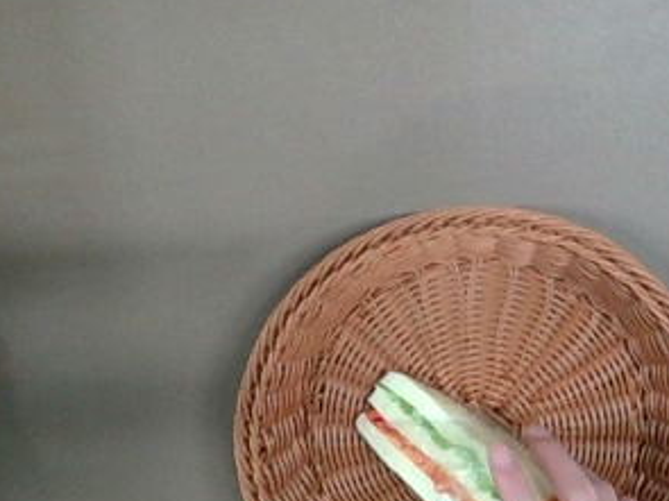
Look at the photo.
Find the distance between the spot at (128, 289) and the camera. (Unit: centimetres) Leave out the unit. 58.4
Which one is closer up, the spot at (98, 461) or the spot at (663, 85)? spot at (663, 85)
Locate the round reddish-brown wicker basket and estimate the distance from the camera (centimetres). (332, 400), 57.1 cm
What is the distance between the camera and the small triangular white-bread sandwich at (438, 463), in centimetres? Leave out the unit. 49.7
